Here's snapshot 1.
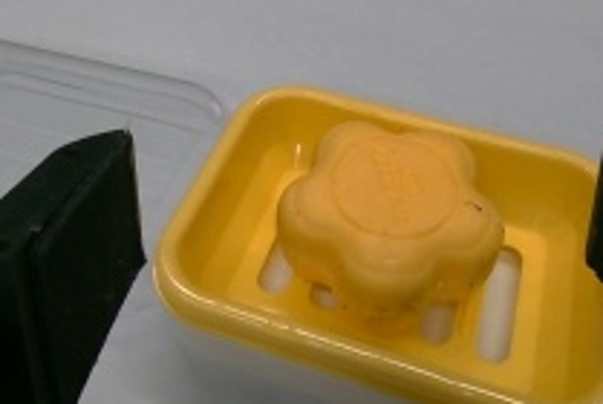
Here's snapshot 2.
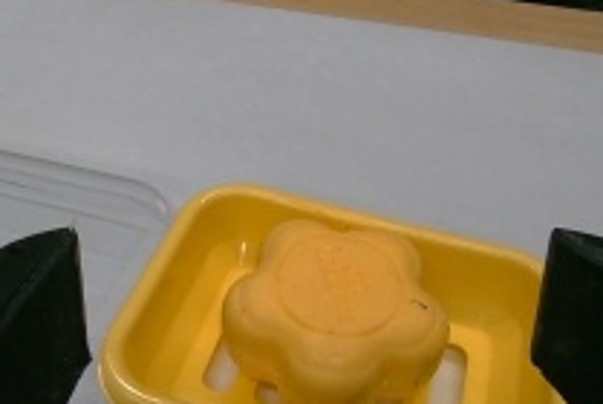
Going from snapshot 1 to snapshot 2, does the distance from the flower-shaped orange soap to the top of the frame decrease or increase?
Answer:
Increase
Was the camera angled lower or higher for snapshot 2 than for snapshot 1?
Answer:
Higher
